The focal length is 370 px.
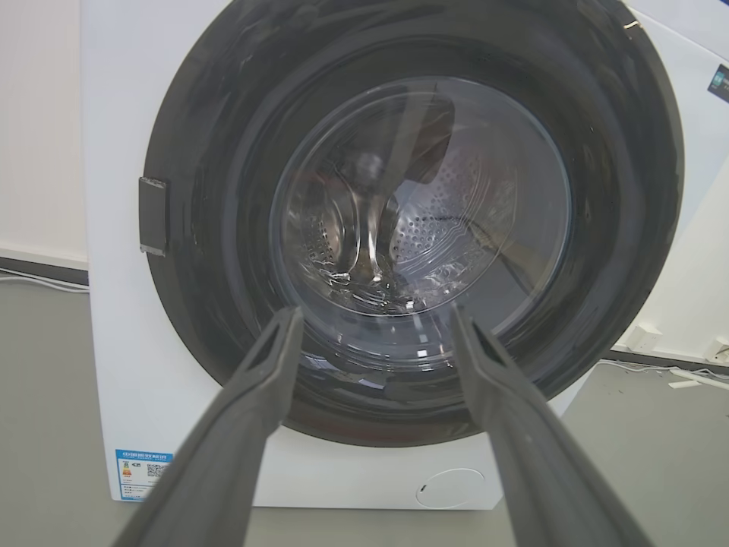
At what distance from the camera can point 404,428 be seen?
424 mm

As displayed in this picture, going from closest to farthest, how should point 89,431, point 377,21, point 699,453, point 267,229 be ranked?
point 377,21, point 267,229, point 89,431, point 699,453

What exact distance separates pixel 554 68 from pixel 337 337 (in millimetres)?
319

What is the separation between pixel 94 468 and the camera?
572 mm

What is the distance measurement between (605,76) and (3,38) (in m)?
1.133

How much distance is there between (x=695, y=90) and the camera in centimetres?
32.3

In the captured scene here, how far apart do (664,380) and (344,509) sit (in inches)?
41.43

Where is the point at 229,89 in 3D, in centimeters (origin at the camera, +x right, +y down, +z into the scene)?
(-9.6, -13.0, 25.8)

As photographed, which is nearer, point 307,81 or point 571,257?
point 307,81

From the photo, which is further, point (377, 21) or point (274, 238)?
point (274, 238)

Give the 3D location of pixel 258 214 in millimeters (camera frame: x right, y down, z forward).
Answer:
(-93, -51, 323)

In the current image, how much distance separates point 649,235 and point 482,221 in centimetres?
16.1

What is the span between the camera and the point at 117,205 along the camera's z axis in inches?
12.05

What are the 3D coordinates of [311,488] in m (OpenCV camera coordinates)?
(-0.077, 0.312, 0.541)

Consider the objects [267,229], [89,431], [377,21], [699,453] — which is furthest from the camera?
[699,453]

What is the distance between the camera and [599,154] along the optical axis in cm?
31.5

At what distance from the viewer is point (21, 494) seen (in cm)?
51.5

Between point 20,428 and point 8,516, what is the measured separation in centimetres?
15.7

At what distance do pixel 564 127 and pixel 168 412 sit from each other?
50.2 cm

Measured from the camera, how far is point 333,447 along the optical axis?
0.498m

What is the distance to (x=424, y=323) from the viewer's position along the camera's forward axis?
43.4 cm

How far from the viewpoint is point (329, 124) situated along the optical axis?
0.301 m
